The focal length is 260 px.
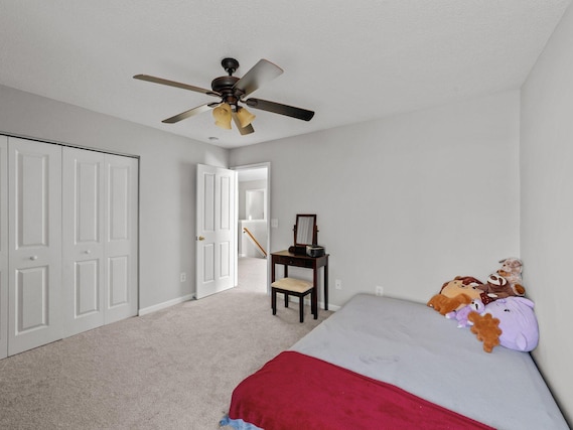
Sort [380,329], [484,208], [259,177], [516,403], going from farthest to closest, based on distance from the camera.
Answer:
[259,177] → [484,208] → [380,329] → [516,403]

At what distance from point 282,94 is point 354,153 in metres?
1.26

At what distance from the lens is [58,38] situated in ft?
5.33

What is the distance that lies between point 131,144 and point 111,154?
0.26 metres

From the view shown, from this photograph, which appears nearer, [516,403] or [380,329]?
[516,403]

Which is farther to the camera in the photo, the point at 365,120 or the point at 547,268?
the point at 365,120

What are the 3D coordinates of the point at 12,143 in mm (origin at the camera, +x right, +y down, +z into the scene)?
(-2503, -652, 2270)

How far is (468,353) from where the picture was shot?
1750 mm

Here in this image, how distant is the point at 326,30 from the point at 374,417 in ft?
6.86

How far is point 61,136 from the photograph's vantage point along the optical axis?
254cm

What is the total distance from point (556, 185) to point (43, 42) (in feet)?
10.8

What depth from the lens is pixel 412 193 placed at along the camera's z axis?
9.41ft

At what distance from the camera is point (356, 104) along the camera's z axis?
2.67m

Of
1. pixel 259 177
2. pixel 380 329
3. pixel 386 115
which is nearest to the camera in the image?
pixel 380 329

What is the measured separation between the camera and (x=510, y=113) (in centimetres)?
240

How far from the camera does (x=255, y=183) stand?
7742mm

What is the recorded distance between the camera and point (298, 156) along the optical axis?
3686 millimetres

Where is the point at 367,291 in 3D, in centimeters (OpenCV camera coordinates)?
(97, 93, 314)

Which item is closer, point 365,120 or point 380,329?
point 380,329

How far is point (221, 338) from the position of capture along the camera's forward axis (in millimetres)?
2627

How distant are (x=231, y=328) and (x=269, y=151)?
2554 millimetres

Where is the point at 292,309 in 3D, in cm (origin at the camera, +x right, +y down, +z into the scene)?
(7, 127, 345)

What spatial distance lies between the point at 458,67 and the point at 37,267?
4.14m
